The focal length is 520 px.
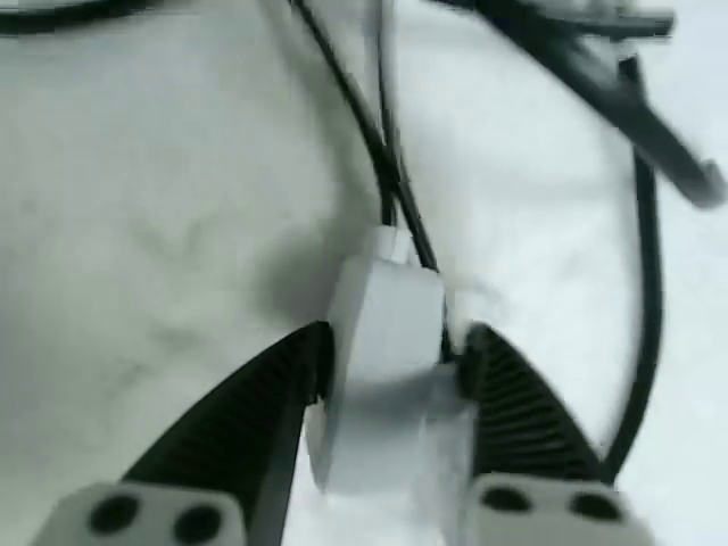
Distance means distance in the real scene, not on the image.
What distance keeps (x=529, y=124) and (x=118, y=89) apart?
0.090 meters

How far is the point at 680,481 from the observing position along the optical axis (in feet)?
0.467

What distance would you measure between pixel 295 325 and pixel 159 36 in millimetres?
70

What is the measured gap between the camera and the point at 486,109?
0.115 m

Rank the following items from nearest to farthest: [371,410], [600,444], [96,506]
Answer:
[96,506]
[371,410]
[600,444]

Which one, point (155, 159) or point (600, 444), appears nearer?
point (155, 159)

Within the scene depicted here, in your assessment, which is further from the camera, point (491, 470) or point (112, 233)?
point (112, 233)

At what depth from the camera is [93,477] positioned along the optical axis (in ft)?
0.428

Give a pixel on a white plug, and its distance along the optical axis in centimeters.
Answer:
[385,324], 10.8 centimeters

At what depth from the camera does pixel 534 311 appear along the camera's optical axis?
5.03 inches

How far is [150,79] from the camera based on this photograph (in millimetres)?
110

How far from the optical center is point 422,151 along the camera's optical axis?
0.117m

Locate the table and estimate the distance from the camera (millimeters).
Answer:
[148,205], 116 millimeters

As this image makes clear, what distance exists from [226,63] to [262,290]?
0.051 metres

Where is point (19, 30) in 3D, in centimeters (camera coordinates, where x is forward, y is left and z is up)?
(10.7, 7.1, 4.9)

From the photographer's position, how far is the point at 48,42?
108mm

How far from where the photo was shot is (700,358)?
0.134 metres

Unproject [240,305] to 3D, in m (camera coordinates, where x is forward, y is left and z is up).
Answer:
(0.123, 0.028, -0.009)

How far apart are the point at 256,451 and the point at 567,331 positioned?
82mm
